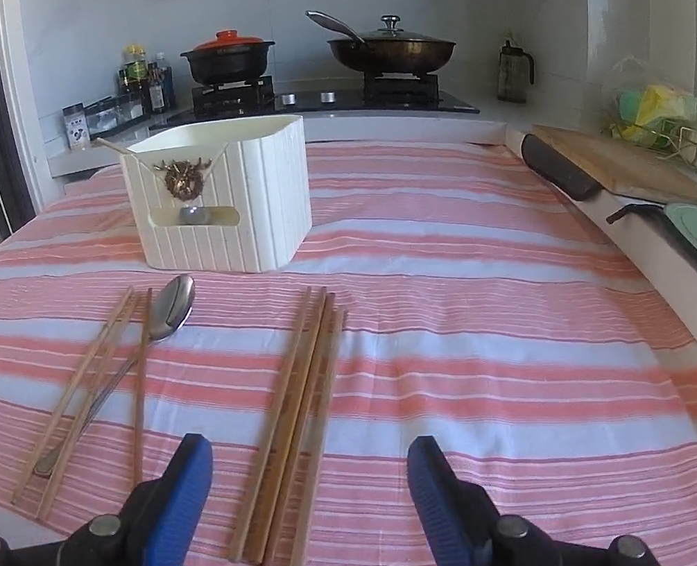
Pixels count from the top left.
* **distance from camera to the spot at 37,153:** 0.770 meters
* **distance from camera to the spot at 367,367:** 0.277 meters
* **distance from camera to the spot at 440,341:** 0.296 meters
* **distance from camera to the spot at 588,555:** 0.064 meters
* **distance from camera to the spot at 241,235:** 0.366 meters
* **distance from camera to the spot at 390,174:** 0.624 meters
